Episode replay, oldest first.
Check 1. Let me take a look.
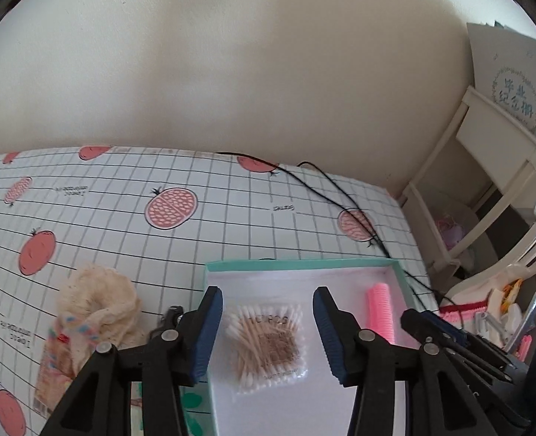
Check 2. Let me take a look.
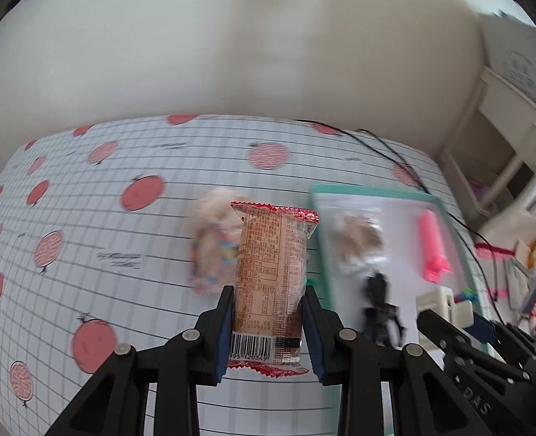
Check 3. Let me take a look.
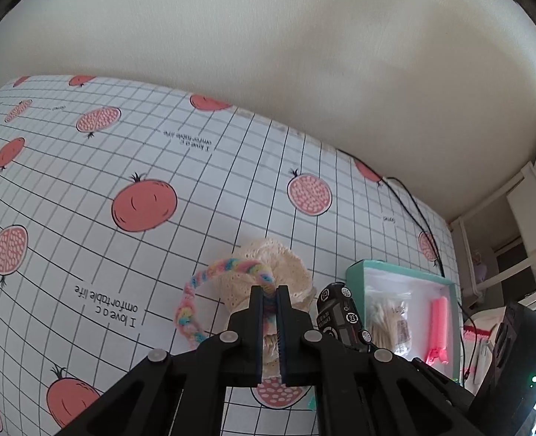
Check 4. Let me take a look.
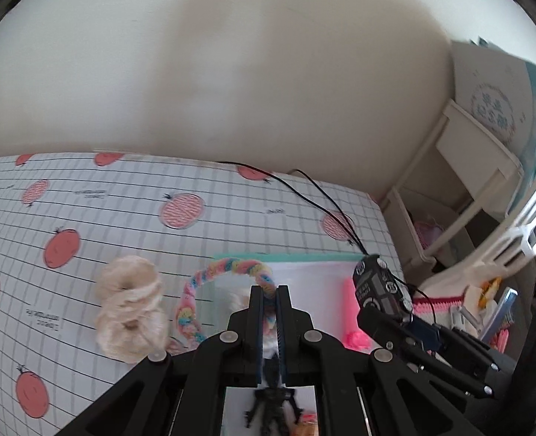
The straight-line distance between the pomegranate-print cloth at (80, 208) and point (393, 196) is 26 inches.
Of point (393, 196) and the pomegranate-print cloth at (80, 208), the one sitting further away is point (393, 196).
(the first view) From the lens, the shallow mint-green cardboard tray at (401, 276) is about 9 inches away.
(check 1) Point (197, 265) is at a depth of 9 inches.
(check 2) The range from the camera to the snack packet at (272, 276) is 4 inches.
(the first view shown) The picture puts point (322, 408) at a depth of 6 inches.
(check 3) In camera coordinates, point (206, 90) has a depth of 15 inches.
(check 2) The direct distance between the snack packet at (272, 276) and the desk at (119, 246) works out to 9 inches.
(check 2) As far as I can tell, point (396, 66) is 14 inches from the camera.
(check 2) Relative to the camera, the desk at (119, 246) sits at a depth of 9 inches.
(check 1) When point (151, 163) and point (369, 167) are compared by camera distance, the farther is point (369, 167).
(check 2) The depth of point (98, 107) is 17 inches.
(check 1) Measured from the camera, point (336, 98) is 14 inches away.
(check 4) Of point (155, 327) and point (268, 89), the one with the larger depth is point (268, 89).
